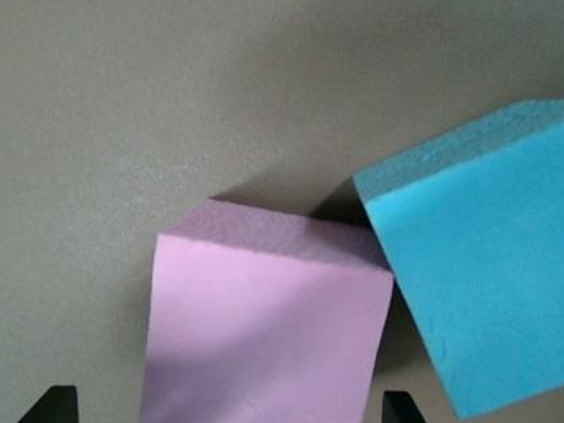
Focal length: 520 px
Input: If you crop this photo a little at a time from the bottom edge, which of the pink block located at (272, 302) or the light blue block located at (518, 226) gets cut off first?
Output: the pink block
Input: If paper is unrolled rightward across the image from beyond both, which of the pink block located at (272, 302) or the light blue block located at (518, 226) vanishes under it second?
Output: the light blue block
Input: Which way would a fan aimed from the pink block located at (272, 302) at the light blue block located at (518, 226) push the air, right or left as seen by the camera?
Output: right
